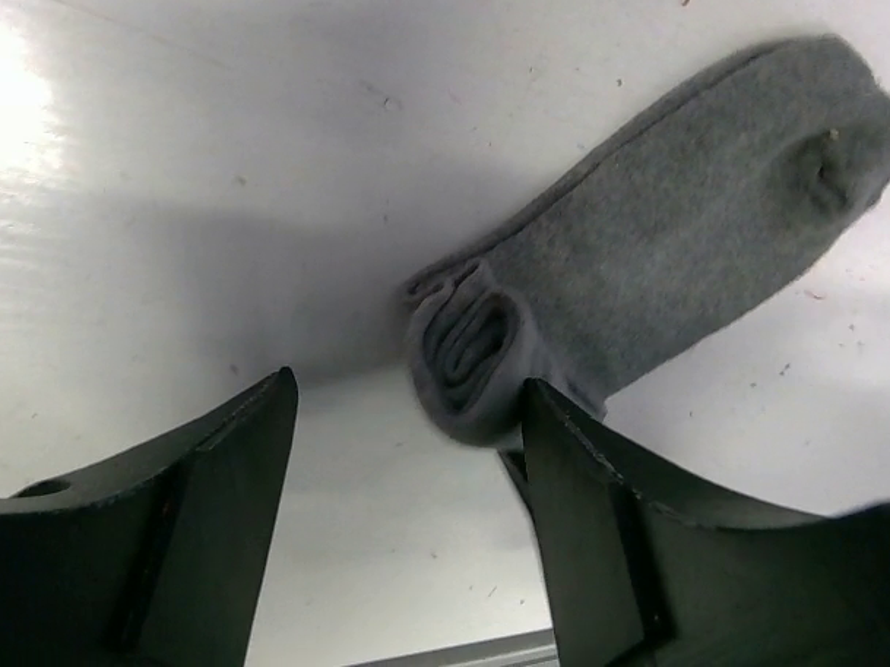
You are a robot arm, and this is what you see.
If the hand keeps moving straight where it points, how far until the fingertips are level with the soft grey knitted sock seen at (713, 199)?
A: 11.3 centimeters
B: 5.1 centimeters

B

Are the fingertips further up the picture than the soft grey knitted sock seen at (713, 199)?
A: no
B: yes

A

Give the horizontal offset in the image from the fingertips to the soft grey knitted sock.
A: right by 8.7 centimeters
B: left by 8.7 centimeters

A

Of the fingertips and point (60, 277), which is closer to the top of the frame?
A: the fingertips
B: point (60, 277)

B

